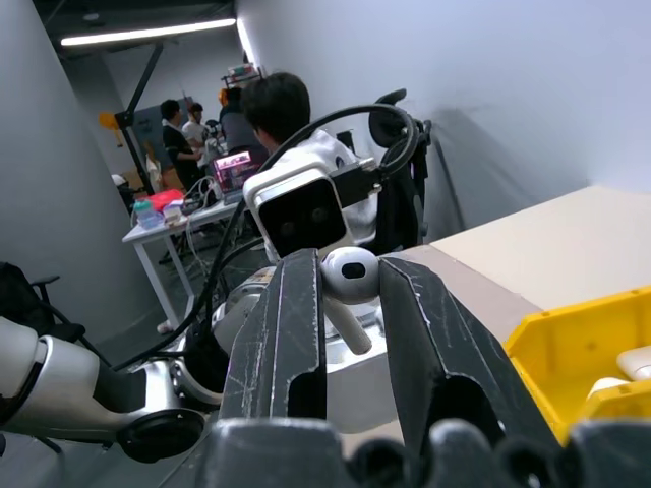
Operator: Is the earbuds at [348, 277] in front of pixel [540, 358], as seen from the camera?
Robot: Yes.
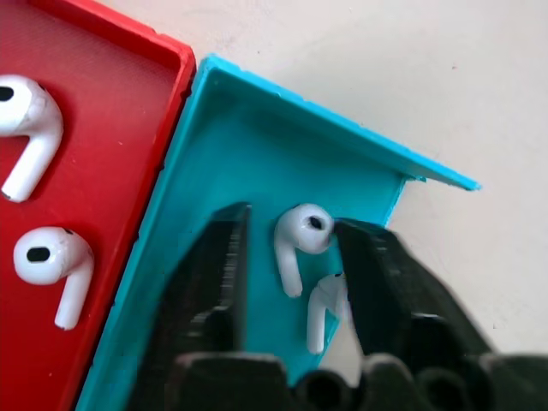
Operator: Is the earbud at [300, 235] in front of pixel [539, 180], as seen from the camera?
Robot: Yes.
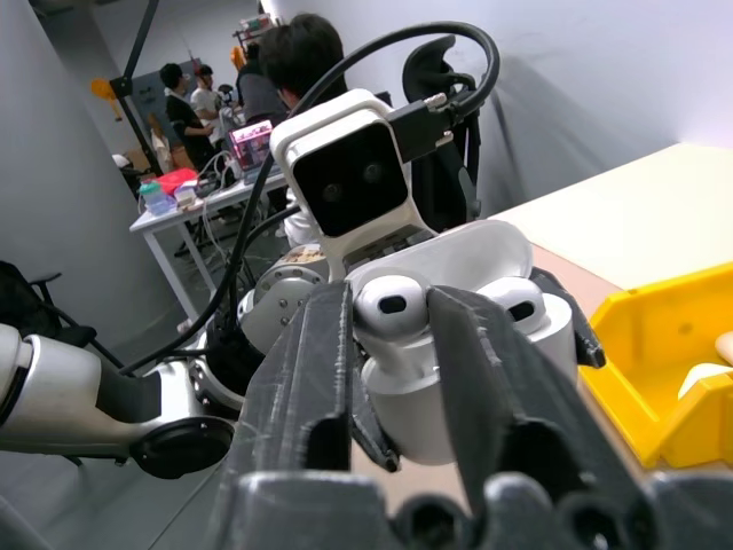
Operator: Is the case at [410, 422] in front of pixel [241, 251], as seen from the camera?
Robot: Yes.
